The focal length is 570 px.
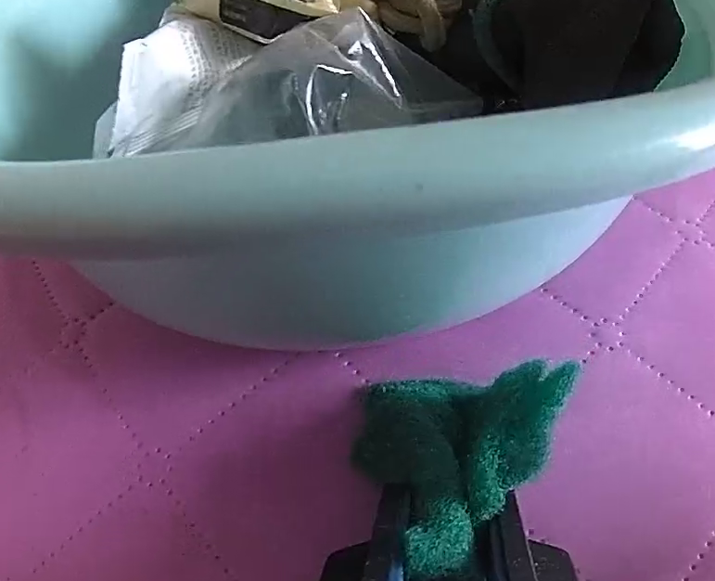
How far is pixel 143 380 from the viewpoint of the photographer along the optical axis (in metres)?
0.159

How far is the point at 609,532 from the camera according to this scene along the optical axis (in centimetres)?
11.9

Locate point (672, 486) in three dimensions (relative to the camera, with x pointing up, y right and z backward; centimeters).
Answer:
(-4.9, 8.0, -12.3)

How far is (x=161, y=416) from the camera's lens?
0.496 ft

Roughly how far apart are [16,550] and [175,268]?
10.1 cm

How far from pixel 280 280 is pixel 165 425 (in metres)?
0.071

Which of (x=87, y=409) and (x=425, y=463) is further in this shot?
(x=87, y=409)

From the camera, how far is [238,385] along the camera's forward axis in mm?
155

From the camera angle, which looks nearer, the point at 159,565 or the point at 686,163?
the point at 686,163

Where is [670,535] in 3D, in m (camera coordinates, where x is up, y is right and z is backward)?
(-0.059, 0.076, -0.115)

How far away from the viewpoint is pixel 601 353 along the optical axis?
150 mm

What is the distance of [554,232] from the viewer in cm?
11.2

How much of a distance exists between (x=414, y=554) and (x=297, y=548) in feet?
0.140

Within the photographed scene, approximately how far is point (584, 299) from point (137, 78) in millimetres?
140

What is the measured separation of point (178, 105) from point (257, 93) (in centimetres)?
2.3

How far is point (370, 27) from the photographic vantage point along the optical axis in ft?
0.500

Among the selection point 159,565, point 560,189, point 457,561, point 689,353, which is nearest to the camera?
point 560,189

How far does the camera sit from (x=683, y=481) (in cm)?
12.3

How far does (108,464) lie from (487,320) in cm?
11.6

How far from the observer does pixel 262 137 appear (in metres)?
0.140

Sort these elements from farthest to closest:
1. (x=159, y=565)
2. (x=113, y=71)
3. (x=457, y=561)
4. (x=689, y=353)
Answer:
1. (x=113, y=71)
2. (x=689, y=353)
3. (x=159, y=565)
4. (x=457, y=561)

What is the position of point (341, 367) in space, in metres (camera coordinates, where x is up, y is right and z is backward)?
(-0.021, -0.004, -0.156)

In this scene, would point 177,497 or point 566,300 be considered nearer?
point 177,497
